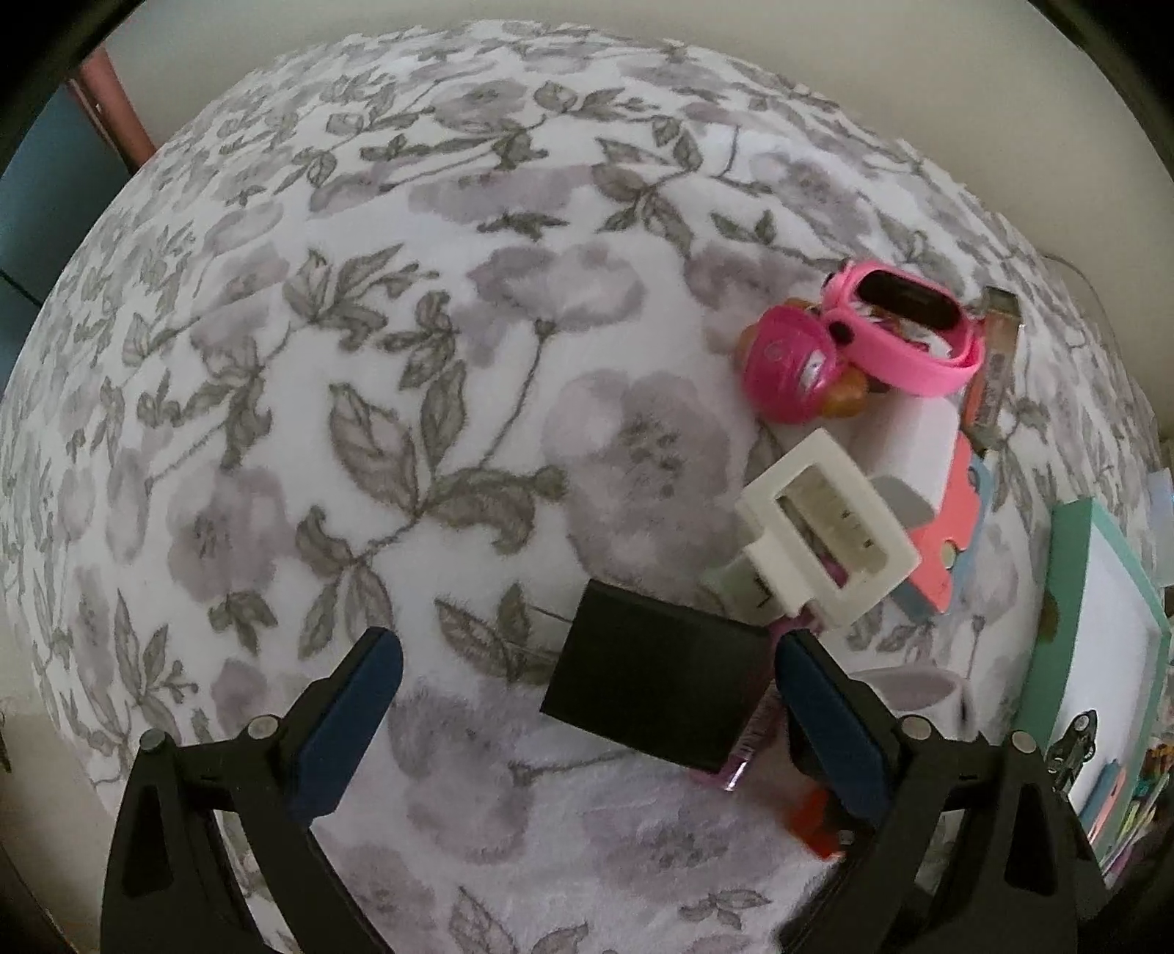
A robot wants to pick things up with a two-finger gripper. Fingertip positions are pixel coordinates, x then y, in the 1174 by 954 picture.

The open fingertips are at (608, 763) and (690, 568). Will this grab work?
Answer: Yes

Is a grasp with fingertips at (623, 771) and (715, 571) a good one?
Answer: Yes

